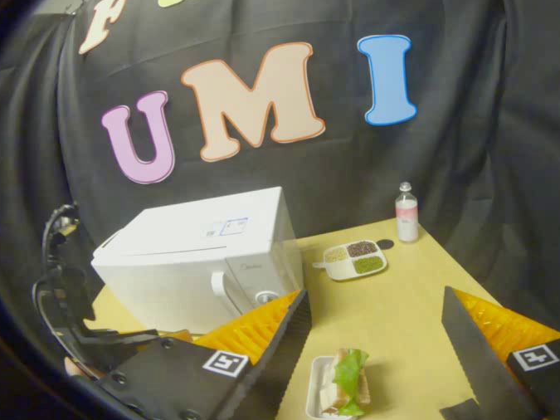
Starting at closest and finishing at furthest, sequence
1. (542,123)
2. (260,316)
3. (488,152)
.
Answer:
(260,316) < (542,123) < (488,152)

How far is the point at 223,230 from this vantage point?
493mm

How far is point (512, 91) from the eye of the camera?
505mm

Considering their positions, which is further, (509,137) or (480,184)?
(480,184)

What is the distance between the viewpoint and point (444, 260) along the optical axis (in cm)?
56.3

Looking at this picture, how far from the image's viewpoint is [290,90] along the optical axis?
2.076 feet

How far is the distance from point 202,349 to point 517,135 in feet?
3.07

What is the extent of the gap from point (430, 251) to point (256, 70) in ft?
2.34

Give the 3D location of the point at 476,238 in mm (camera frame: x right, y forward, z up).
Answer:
(739, 820, -149)

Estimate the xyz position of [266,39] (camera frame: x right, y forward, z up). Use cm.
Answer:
(-7.8, 56.7, 48.8)

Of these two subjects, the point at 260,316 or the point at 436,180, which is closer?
the point at 260,316

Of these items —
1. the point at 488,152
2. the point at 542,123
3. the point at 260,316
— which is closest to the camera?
the point at 260,316

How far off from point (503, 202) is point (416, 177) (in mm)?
377

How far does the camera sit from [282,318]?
11.8cm

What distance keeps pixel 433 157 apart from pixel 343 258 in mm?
449

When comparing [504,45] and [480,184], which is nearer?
[504,45]

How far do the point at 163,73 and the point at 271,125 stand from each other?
0.39 metres

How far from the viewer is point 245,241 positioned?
43.8 cm

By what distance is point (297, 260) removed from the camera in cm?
65.3

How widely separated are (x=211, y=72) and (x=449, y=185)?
847 millimetres

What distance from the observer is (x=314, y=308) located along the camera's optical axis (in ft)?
1.86

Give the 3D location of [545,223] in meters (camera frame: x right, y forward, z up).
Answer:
(0.793, 0.515, -0.079)

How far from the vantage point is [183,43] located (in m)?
0.58
